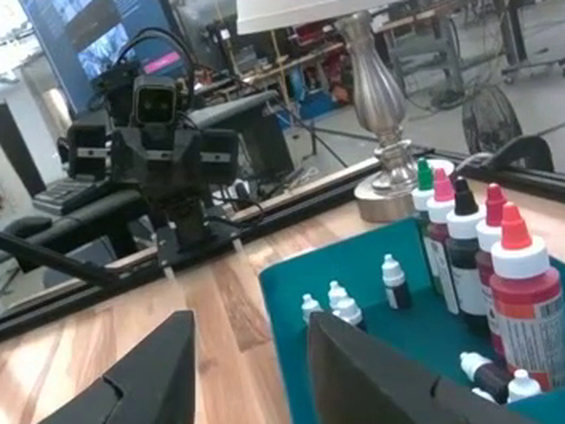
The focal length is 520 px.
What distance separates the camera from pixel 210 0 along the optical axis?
14.144ft

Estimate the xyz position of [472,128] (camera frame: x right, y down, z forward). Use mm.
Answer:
(1025, -450, 3069)

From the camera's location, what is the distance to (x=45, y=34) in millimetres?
1413

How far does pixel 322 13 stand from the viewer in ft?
1.749

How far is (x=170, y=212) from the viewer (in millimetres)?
740

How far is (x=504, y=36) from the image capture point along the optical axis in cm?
448.2

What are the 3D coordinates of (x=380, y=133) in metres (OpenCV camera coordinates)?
(0.119, -0.097, 0.686)

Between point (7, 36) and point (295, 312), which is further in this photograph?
point (7, 36)

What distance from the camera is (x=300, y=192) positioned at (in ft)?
2.791

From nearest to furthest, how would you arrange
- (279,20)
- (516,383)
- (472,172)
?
(516,383) < (279,20) < (472,172)

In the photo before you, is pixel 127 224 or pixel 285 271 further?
pixel 127 224

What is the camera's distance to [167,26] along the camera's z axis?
1011mm

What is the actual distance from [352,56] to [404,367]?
61.2 centimetres

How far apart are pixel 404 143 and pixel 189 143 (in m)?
0.283

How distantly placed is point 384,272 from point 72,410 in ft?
1.372

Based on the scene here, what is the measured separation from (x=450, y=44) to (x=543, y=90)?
31.12 inches

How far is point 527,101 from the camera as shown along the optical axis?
401.0cm

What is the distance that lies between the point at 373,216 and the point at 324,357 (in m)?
0.603

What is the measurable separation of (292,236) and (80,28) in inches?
34.67

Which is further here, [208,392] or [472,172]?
[472,172]

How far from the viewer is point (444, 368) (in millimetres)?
385

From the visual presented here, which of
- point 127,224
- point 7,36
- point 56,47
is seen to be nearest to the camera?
point 127,224

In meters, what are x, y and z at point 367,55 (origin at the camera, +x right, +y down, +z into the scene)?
(0.096, -0.184, 0.647)
